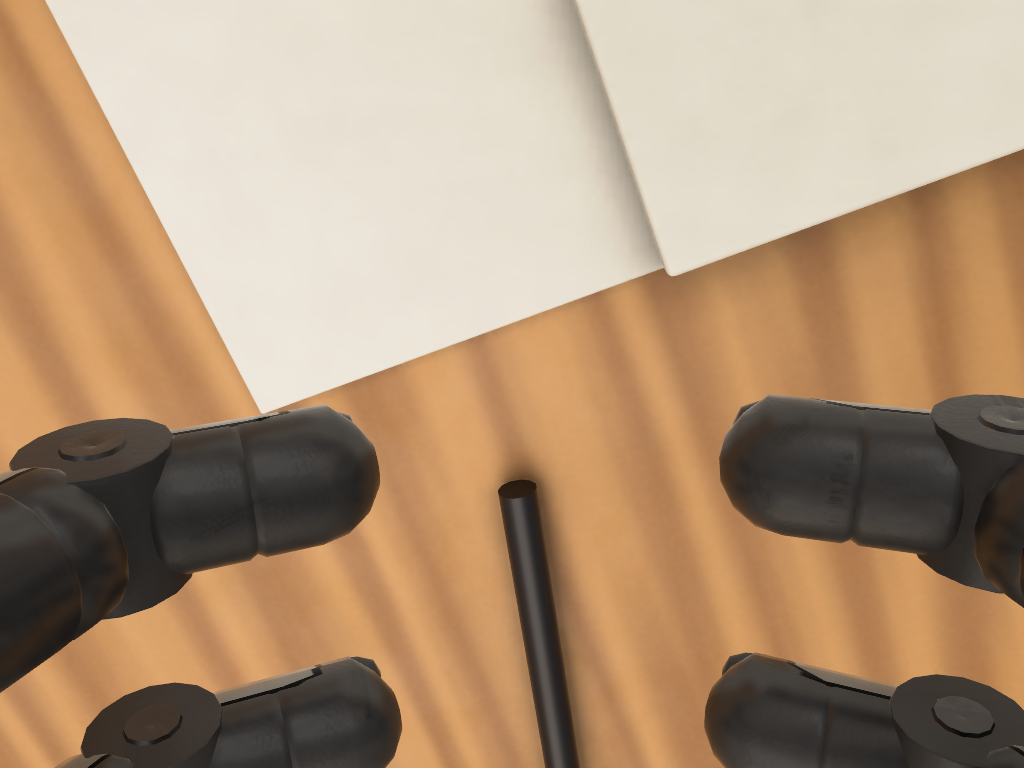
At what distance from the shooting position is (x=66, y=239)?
267mm

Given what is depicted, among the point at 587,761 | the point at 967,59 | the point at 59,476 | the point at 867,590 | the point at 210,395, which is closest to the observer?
the point at 59,476

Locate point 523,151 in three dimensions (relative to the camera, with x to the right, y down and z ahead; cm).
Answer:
(0.3, -6.2, 25.4)

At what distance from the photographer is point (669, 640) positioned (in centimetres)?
31.4

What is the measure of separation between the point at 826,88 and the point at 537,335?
0.100 m

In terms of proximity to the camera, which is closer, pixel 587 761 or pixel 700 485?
pixel 700 485

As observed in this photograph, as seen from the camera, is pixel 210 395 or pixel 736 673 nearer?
pixel 736 673

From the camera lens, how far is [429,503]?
296 millimetres

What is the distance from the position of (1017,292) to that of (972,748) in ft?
0.647

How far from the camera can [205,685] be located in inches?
12.69

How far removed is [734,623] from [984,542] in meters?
0.227

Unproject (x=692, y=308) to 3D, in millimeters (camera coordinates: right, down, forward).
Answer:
(51, -22, 272)

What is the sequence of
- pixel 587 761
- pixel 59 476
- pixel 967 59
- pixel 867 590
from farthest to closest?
pixel 587 761 → pixel 867 590 → pixel 967 59 → pixel 59 476

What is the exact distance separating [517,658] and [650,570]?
0.054m

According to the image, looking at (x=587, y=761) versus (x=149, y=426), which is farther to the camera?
(x=587, y=761)

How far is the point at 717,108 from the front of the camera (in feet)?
0.782

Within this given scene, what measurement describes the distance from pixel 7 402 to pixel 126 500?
0.722ft

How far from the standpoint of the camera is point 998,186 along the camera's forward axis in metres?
0.258

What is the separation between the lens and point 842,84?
0.775ft

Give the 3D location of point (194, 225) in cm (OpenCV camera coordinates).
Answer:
(-8.7, -4.4, 26.3)

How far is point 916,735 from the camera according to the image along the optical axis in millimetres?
109

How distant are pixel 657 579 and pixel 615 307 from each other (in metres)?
0.092

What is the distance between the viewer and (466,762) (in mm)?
333
